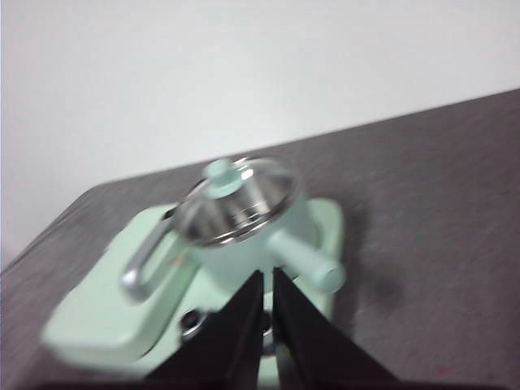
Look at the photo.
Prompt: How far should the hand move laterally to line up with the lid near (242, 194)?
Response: 2.8cm to the left

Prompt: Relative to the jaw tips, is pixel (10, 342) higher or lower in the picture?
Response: lower

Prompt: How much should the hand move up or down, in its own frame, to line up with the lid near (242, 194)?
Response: 8.0cm down

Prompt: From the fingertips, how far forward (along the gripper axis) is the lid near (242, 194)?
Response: 28.5cm

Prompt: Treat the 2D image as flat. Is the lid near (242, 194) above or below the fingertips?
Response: above

